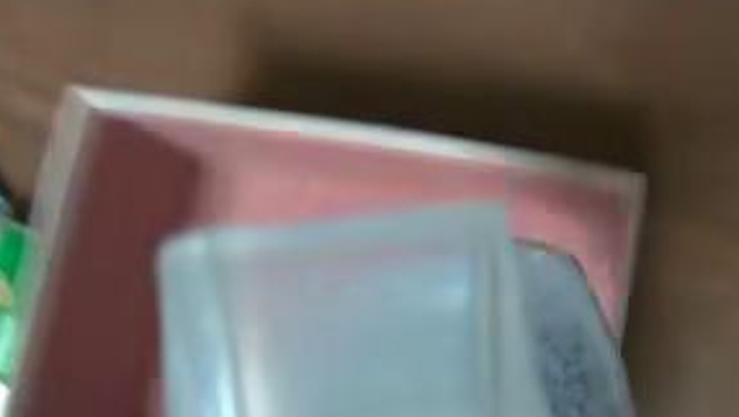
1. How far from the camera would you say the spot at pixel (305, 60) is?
376 millimetres
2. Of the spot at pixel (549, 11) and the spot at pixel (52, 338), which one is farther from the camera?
The spot at pixel (549, 11)
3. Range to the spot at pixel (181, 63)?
392 millimetres
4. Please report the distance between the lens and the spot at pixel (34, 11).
419 millimetres
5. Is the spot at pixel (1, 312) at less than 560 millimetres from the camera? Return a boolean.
True
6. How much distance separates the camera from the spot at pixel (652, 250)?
320 millimetres
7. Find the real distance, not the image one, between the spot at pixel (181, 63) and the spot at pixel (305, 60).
59 millimetres
